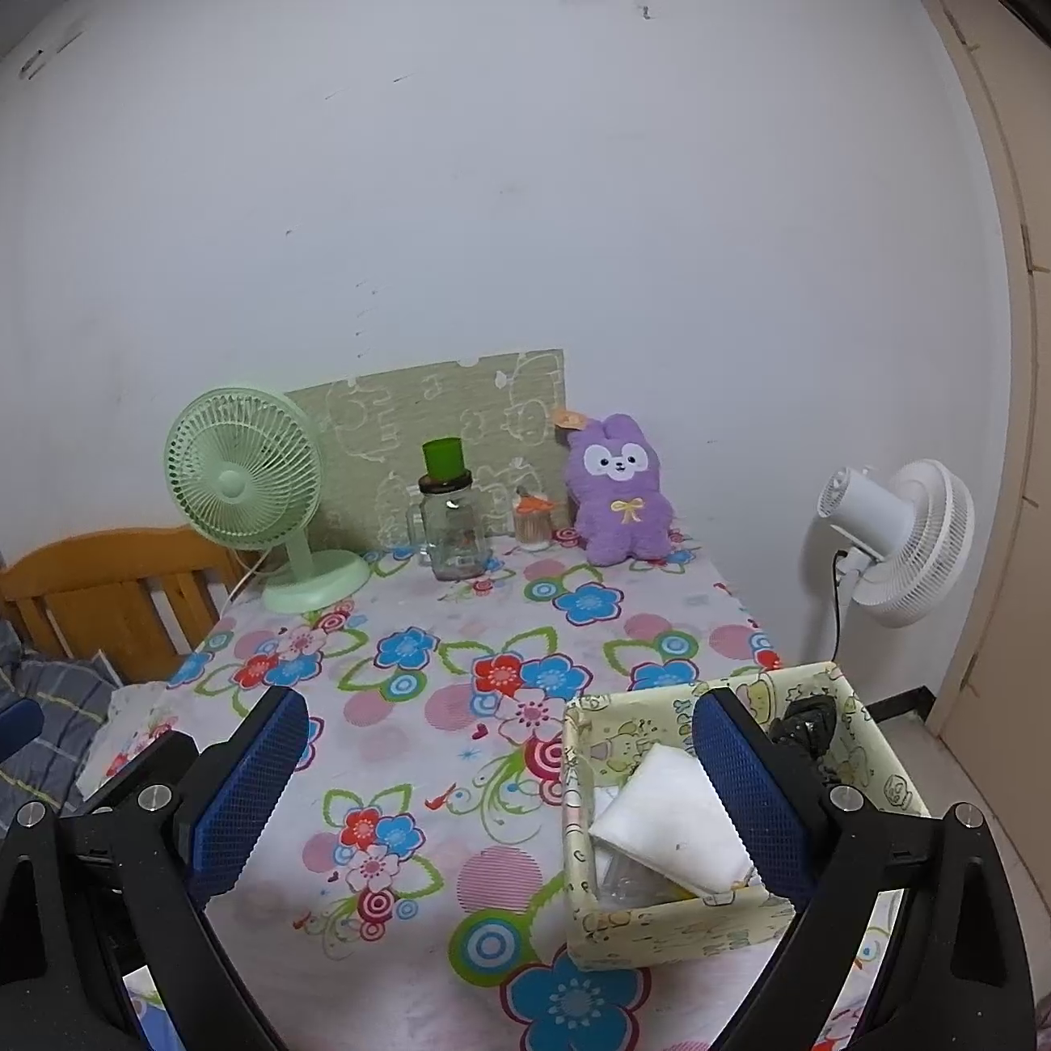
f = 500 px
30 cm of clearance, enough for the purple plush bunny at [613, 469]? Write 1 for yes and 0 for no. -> 1
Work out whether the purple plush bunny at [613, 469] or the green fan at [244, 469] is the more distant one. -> The purple plush bunny sits farther back.
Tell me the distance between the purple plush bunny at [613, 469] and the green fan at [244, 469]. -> The distance is about 47.8 cm.
